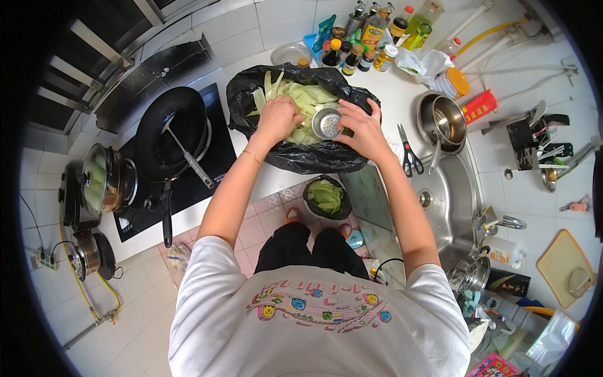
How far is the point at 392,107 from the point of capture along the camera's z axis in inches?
25.06

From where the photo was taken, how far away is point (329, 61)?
0.49 m

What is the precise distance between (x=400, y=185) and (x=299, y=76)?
0.37 m

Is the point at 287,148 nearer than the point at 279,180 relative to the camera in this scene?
Yes

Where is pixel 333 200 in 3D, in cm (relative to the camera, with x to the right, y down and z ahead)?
(11.4, 3.5, 111.1)

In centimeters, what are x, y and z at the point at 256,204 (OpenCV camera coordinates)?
(-40.2, 7.2, 132.9)

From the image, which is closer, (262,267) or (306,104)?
(306,104)

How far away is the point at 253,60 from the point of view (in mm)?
579

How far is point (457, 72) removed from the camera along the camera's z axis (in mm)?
489

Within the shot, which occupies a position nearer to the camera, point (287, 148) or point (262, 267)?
point (287, 148)

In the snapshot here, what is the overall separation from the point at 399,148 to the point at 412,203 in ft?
1.08

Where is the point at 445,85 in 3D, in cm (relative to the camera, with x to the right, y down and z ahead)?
(52.1, -42.9, 53.5)

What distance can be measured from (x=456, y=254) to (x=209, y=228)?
1077 millimetres

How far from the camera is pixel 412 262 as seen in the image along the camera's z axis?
322mm

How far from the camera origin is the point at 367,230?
52.02 inches

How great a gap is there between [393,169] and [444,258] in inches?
30.98

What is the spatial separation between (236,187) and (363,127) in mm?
268

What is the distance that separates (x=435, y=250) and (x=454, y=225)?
71.0cm

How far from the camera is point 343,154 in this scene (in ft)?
1.49

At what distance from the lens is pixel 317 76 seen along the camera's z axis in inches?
16.77

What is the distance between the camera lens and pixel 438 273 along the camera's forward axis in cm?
26.1
